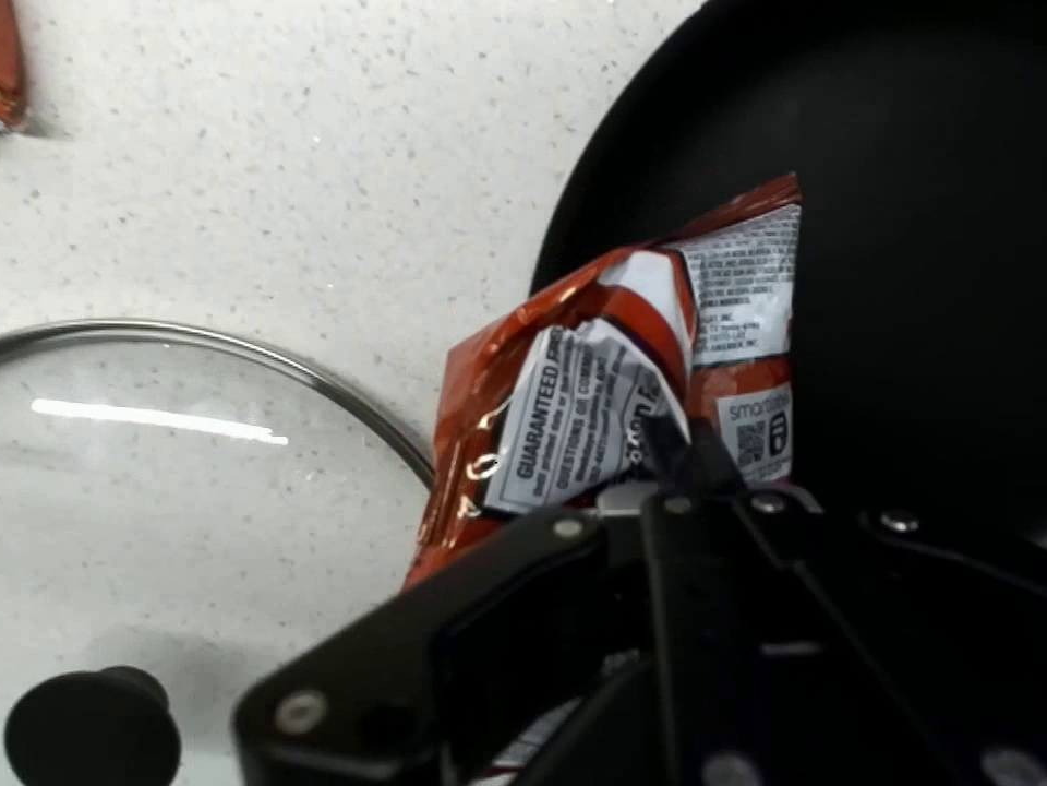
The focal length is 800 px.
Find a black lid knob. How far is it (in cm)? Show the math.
Pixel: (87, 729)
Edges: (5, 725), (175, 725)
Size in pixels = 175 − 5 = 170 px
Physical size ≈ 5.6 cm
Depth = focal length × physical size ÷ size in pixels = 800 × 5.6 ÷ 170 = 26.4 cm
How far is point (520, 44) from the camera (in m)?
0.275
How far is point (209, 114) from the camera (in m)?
0.278
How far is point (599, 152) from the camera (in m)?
0.225
